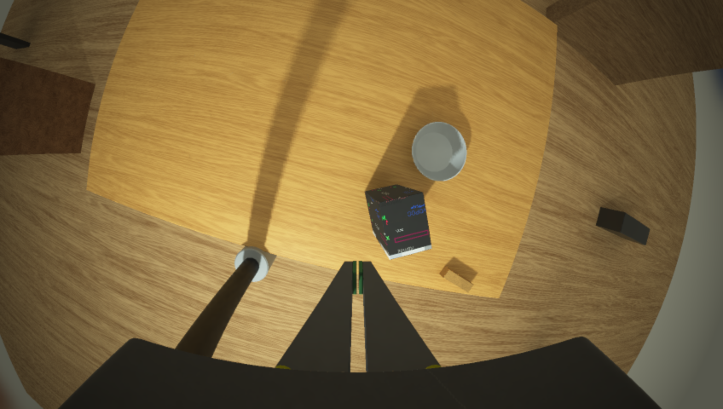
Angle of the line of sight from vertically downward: 10°
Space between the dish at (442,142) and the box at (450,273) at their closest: 23.4cm
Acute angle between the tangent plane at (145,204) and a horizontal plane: 0°
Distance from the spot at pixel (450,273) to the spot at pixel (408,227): 29.2cm
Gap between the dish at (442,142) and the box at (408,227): 5.5cm
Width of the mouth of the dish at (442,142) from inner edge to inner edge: 13.7cm
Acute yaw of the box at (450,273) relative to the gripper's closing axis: 34°
